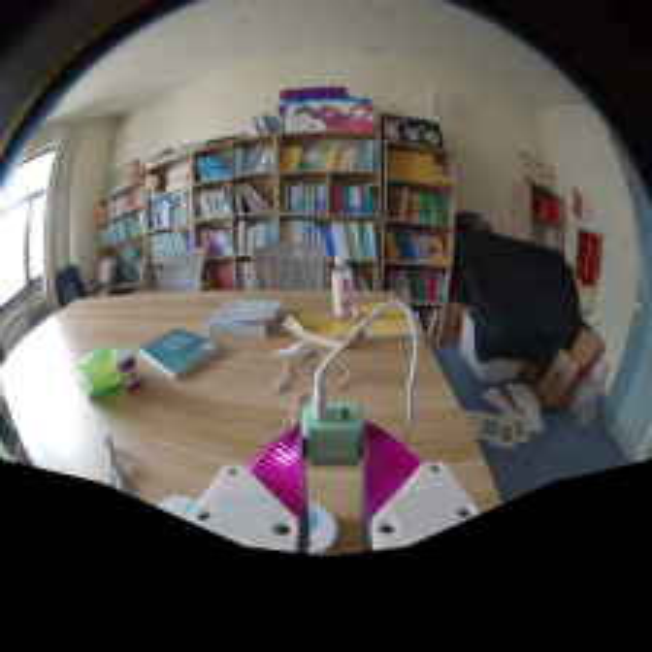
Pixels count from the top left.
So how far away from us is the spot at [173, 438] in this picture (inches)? The spot at [173, 438] sits about 14.8 inches away.
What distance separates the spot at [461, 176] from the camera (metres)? 1.754 metres or so.
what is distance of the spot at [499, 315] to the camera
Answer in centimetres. 146.4 centimetres.
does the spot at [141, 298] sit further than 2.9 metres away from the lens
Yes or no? no
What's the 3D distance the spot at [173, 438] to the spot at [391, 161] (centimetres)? About 218.6 centimetres apart.
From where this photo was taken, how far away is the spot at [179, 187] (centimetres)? That's 184.4 centimetres.
